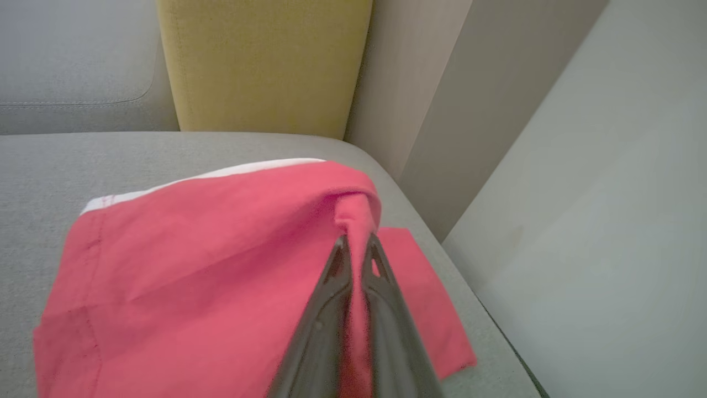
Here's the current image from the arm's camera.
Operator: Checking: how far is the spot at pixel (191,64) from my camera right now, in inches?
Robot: The depth is 14.9 in.
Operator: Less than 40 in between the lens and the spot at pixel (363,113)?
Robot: Yes
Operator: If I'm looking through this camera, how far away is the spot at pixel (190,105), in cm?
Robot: Estimated at 42.3 cm.
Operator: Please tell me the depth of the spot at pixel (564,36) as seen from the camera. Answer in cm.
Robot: 37.1 cm, roughly.
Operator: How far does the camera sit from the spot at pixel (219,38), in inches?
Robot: Roughly 14.2 in from the viewpoint.
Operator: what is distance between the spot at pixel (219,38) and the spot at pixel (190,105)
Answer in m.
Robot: It comes to 0.117 m.
